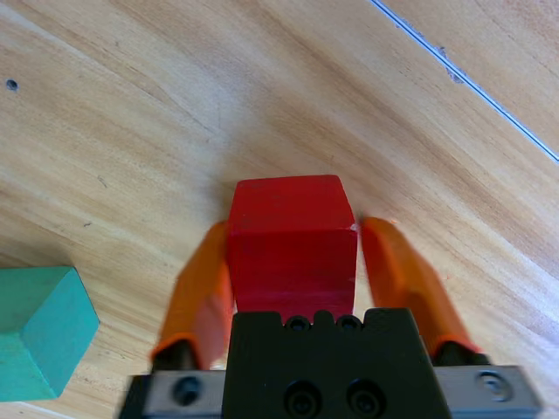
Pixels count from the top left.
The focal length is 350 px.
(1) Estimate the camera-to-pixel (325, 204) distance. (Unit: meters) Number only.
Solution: 0.116
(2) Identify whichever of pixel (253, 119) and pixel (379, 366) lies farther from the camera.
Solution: pixel (253, 119)
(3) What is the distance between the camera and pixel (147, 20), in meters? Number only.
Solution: 0.110
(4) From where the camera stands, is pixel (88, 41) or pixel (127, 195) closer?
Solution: pixel (88, 41)
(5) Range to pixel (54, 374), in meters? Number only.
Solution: 0.142
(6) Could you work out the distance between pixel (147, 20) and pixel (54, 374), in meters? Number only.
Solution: 0.143
